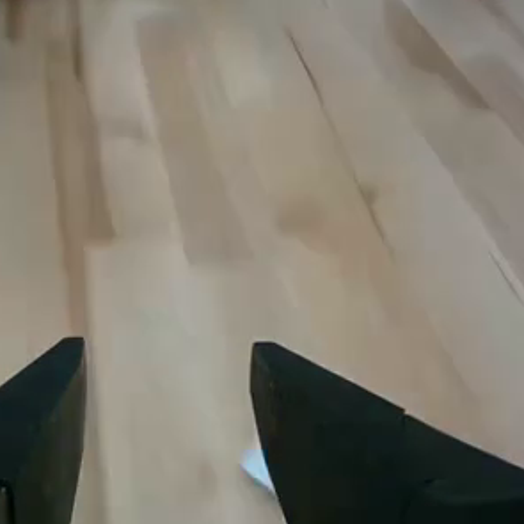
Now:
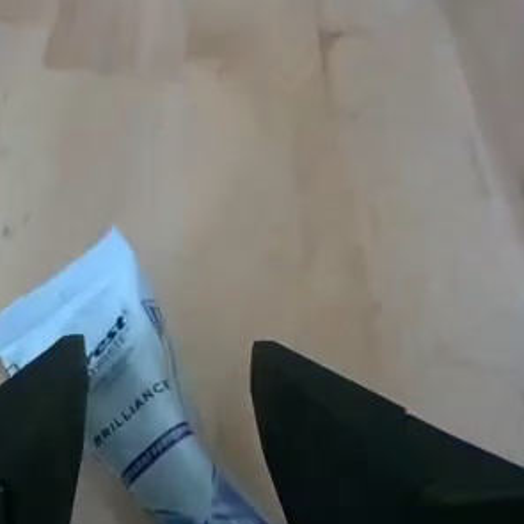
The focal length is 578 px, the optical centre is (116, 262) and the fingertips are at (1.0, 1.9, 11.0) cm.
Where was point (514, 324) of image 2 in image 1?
out of view
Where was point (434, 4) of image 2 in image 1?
[428, 148]
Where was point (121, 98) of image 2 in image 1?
[249, 278]
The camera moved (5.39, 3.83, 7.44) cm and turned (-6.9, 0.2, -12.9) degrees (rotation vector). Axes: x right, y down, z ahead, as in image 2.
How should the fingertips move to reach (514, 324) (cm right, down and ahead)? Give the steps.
Same point in image 1: out of view, so can't triangulate
Depth: about 13.5 cm
Right of the camera = (x - centre x) * depth / focal length = (514 - 116) * 13.5 / 578 = 9.3 cm
Down from the camera = (y - centre y) * depth / focal length = (324 - 262) * 13.5 / 578 = 1.4 cm
Offset = (right, down, depth) - fingertips = (9.3, 1.4, 13.5) - (1.0, 1.9, 11.0) = (8.3, -0.5, 2.5) cm
Between the fingers? no
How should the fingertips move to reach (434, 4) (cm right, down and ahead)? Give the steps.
Same point in image 1: (428, 148)
Lens distortion: small
Corrected for the turn = (428, 148) rotated by (6.9, -0.2, 12.9) degrees = (459, 150)
Shift in y = 150 - 4 = 146 px
Pixels from centre = 150 - 262 = -112 px
Depth = (focal length * move down - pixels from centre * move ahead) / shift = (578 * 3.83 - (-112) * 7.44) / 146 = (2213.74 - (-833.28)) / 146 = 3047.02 / 146 = 20.9 cm
Right of the camera: about 11.7 cm
Down from the camera: about -9.4 cm
Offset = (right, down, depth) - fingertips = (11.7, -9.4, 20.9) - (1.0, 1.9, 11.0) = (10.7, -11.3, 9.9) cm
Between the fingers? no
